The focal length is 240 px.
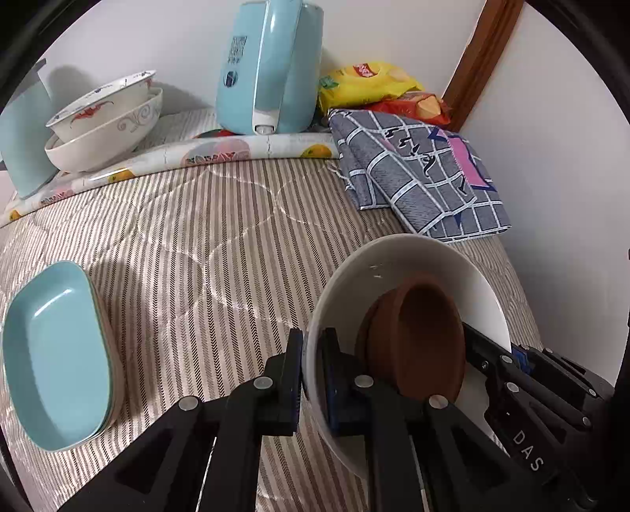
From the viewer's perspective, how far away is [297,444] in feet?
0.457

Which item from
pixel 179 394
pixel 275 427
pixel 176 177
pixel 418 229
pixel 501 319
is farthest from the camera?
pixel 176 177

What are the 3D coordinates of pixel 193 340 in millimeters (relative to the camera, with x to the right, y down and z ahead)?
(-88, 50, 161)

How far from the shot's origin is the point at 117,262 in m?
0.172

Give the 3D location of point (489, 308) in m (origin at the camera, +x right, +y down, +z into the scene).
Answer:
(0.106, 0.021, 0.115)

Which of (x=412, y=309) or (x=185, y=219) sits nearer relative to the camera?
(x=412, y=309)

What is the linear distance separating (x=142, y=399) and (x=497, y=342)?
0.241 meters

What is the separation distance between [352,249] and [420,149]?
0.178 m

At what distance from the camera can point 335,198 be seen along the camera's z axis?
0.854 feet

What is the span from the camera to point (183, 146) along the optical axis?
0.735ft

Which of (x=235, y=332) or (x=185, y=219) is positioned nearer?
(x=235, y=332)

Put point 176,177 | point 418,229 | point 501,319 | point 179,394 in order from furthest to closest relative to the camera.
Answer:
point 176,177 > point 418,229 > point 179,394 > point 501,319

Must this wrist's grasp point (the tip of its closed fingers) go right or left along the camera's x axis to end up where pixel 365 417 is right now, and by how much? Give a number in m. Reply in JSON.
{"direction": "right", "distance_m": 0.017}

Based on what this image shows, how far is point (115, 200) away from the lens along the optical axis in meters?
0.203

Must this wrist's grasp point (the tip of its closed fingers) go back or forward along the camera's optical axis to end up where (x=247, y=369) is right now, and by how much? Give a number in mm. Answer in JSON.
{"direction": "forward", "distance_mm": 29}

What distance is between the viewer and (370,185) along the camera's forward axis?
0.247 metres

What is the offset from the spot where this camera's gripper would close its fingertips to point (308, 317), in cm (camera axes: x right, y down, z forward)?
(-0.2, 0.0, 5.8)

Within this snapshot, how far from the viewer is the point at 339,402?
0.071 metres

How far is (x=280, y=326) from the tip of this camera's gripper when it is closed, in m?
0.056

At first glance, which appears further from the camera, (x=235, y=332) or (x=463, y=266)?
(x=235, y=332)

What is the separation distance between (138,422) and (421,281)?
20.9cm

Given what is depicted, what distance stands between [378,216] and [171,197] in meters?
0.230

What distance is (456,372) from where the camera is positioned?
104mm

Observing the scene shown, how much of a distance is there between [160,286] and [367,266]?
0.536ft

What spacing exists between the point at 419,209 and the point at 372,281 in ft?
0.406

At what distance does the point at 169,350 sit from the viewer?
152 millimetres

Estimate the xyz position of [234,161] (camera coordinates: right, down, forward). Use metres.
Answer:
(-0.092, -0.133, 0.256)
